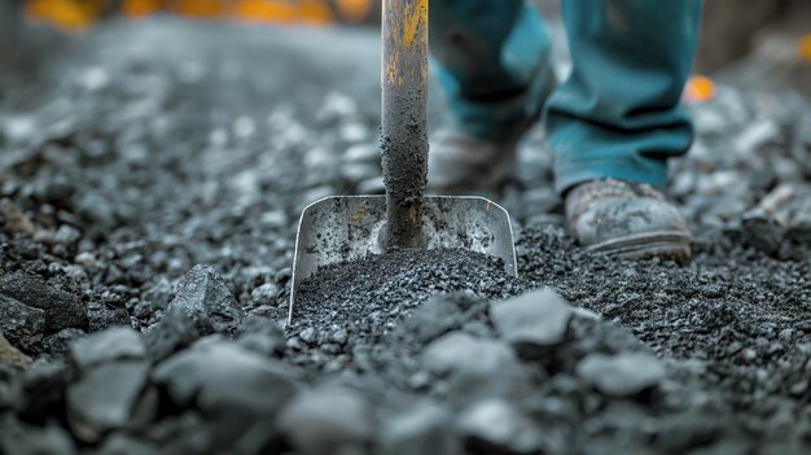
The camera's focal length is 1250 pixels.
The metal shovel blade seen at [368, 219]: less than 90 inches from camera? Yes
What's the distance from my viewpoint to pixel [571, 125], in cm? Around 152.7 centimeters
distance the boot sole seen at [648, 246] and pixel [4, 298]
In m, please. Around 0.668 meters
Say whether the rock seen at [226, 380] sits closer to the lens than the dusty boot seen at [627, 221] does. Yes
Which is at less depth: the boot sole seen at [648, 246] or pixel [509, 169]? The boot sole seen at [648, 246]
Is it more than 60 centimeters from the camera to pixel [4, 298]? Yes
